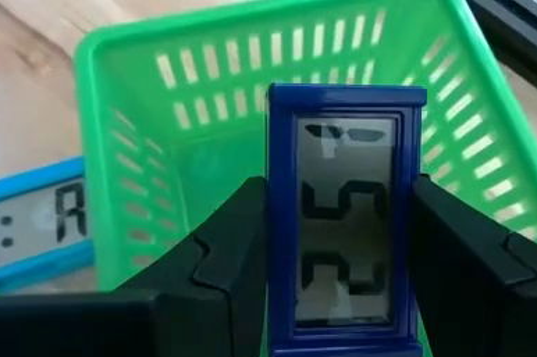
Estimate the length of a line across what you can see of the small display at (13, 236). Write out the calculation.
Real span ≈ 2.1 cm
Edge pixels: (2, 200), (20, 260)
Span in the image = √((20 − 2)² + (260 − 200)²) = 63 px
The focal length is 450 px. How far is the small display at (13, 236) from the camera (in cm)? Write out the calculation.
Distance from the camera = focal length × real span / span in the image = 450 × 2.1 / 63 = 15.0 cm
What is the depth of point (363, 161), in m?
0.10
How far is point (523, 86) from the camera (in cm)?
19.1
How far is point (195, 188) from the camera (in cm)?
16.2
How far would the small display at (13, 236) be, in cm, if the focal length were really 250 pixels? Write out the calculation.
Distance from the camera = focal length × real span / span in the image = 250 × 2.1 / 63 = 8.3 cm
